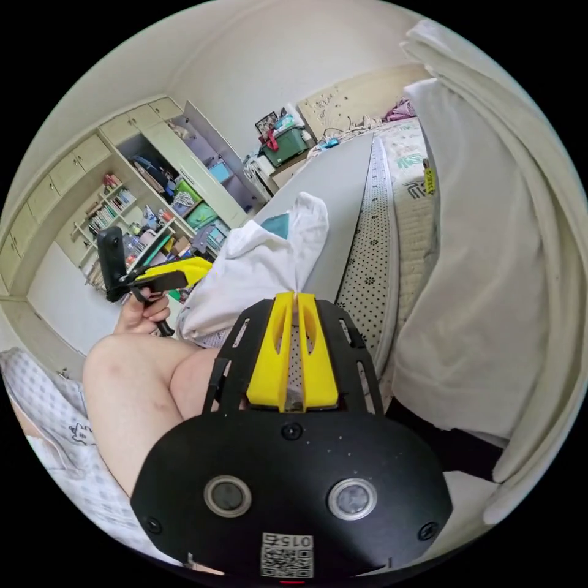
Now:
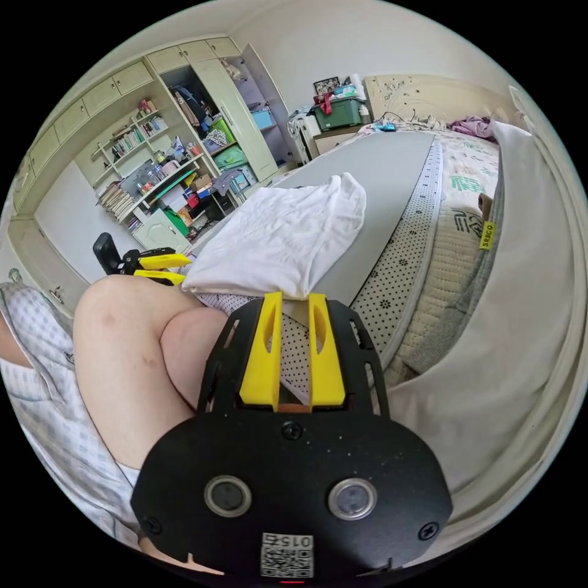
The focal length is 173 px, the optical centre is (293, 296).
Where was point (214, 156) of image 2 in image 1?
[186, 218]
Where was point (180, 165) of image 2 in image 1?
[156, 233]
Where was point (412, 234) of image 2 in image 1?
[374, 218]
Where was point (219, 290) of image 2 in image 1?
[218, 326]
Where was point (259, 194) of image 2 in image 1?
[235, 233]
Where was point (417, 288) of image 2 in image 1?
[394, 257]
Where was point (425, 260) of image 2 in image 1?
[393, 233]
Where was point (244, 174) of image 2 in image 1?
[217, 228]
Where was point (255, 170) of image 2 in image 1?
[226, 222]
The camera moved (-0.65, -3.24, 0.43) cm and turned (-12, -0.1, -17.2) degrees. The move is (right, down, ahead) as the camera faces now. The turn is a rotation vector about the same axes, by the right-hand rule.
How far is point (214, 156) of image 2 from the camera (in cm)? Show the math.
Match in image 1: (186, 218)
Lens distortion: too large to triangulate
Depth ≈ 150.2 cm
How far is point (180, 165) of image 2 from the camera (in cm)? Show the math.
Match in image 1: (156, 233)
Lens distortion: too large to triangulate
Depth ≈ 130.1 cm
